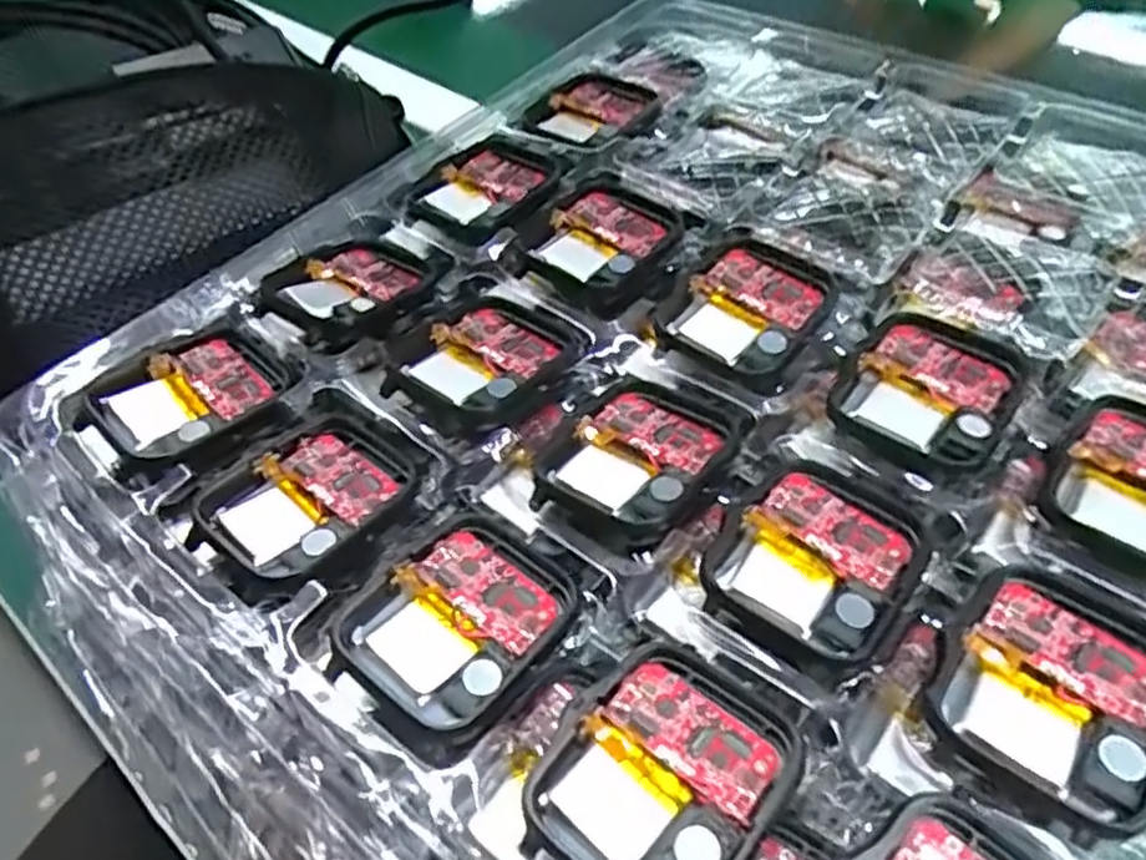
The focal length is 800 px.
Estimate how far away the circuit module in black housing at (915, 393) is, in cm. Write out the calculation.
Edge pixels: (846, 358), (1002, 436)
Real span ≈ 4.2 cm
Span in the image = √((1002 - 846)² + (436 - 358)²) = 174 px
Distance from the camera = focal length × real span / span in the image = 800 × 4.2 / 174 = 19.3 cm
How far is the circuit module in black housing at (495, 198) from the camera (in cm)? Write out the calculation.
Edge pixels: (407, 213), (562, 165)
Real span ≈ 5.2 cm
Span in the image = √((562 - 407)² + (213 - 165)²) = 162 px
Distance from the camera = focal length × real span / span in the image = 800 × 5.2 / 162 = 25.7 cm
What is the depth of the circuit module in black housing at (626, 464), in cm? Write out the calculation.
Edge pixels: (560, 423), (704, 497)
Real span ≈ 3.8 cm
Span in the image = √((704 - 560)² + (497 - 423)²) = 162 px
Distance from the camera = focal length × real span / span in the image = 800 × 3.8 / 162 = 18.8 cm
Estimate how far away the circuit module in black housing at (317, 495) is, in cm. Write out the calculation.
Edge pixels: (386, 433), (236, 591)
Real span ≈ 5.0 cm
Span in the image = √((386 - 236)² + (591 - 433)²) = 218 px
Distance from the camera = focal length × real span / span in the image = 800 × 5.0 / 218 = 18.3 cm
